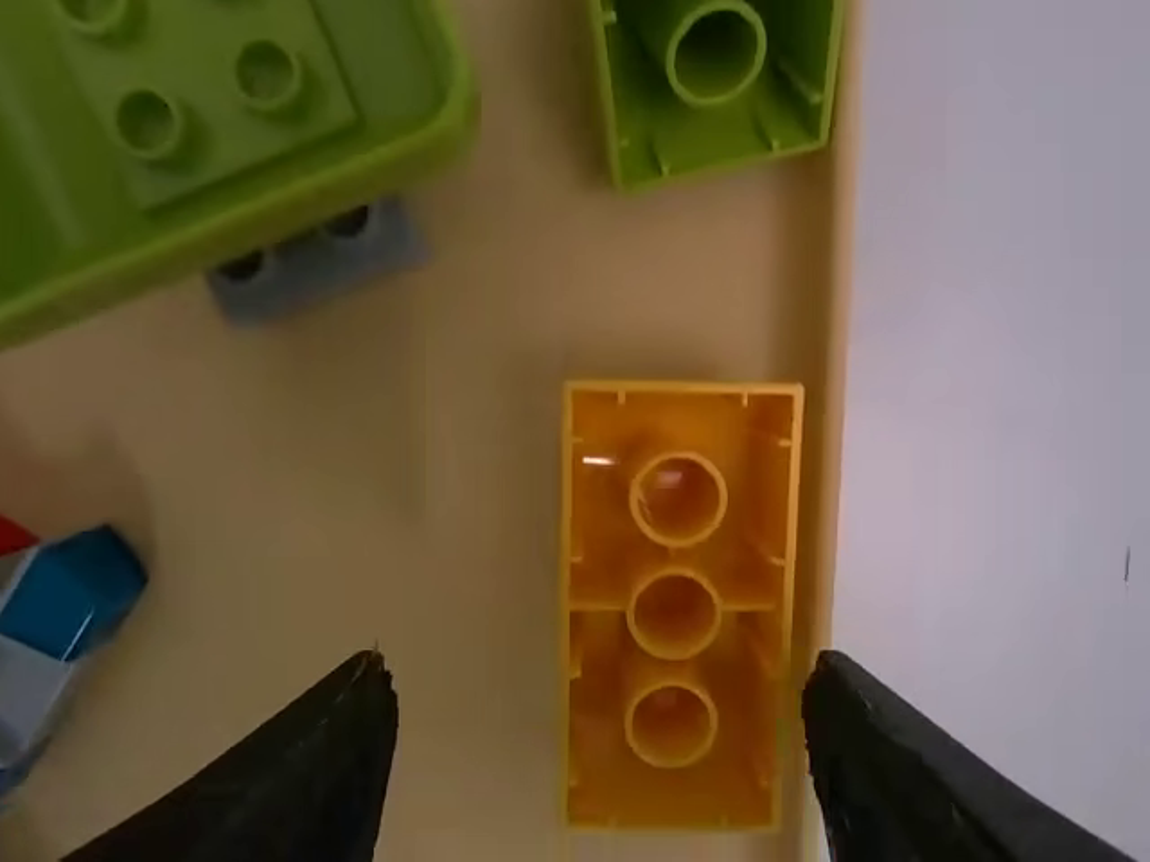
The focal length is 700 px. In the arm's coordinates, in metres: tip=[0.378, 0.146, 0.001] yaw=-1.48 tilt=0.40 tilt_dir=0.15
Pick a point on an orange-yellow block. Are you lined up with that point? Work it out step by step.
Orange-yellow block: pixel (674, 602)
Where the gripper would land: (594, 678)
Offset right in the image ≈ 0.011 m
Offset up in the image ≈ 0.011 m
Image right, in the arm's axes = (cos(yaw), sin(yaw)) = (cos(-1.48), sin(-1.48)) = (0.091, -0.996)
Image up, in the arm's axes = (-sin(yaw), cos(yaw)) = (0.996, 0.091)
Move = offset right * image right + offset up * image up = 0.011 * (0.091, -0.996) + 0.011 * (0.996, 0.091) = (0.012, -0.010) m
Target = tip + move = (0.378, 0.146) + (0.012, -0.010) = (0.390, 0.136) m
Distance to move = sqrt(0.012^2 + (-0.010)^2) = 0.016 m
Lined up (within 0.02 m)? 0.016 < 0.02, so yes
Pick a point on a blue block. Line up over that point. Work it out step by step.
Blue block: pixel (78, 589)
Where the gripper would land: (594, 678)
Offset right in the image ≈ -0.078 m
Offset up in the image ≈ 0.011 m
Image right, in the arm's axes = (cos(yaw), sin(yaw)) = (cos(-1.48), sin(-1.48)) = (0.091, -0.996)
Image up, in the arm's axes = (-sin(yaw), cos(yaw)) = (0.996, 0.091)
Move = offset right * image right + offset up * image up = -0.078 * (0.091, -0.996) + 0.011 * (0.996, 0.091) = (0.004, 0.079) m
Target = tip + move = (0.378, 0.146) + (0.004, 0.079) = (0.382, 0.225) m
Distance to move = sqrt(0.004^2 + 0.079^2) = 0.079 m
Lined up before the move (within 0.02 m)? 0.079 >= 0.02, so no
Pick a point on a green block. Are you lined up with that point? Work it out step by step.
Green block: pixel (723, 92)
Where the gripper would land: (594, 678)
Offset right in the image ≈ 0.017 m
Offset up in the image ≈ 0.081 m
Image right, in the arm's axes = (cos(yaw), sin(yaw)) = (cos(-1.48), sin(-1.48)) = (0.091, -0.996)
Image up, in the arm's axes = (-sin(yaw), cos(yaw)) = (0.996, 0.091)
Move = offset right * image right + offset up * image up = 0.017 * (0.091, -0.996) + 0.081 * (0.996, 0.091) = (0.082, -0.010) m
Target = tip + move = (0.378, 0.146) + (0.082, -0.010) = (0.460, 0.136) m
Distance to move = sqrt(0.082^2 + (-0.010)^2) = 0.083 m
Lined up (within 0.02 m)? 0.083 >= 0.02, so no
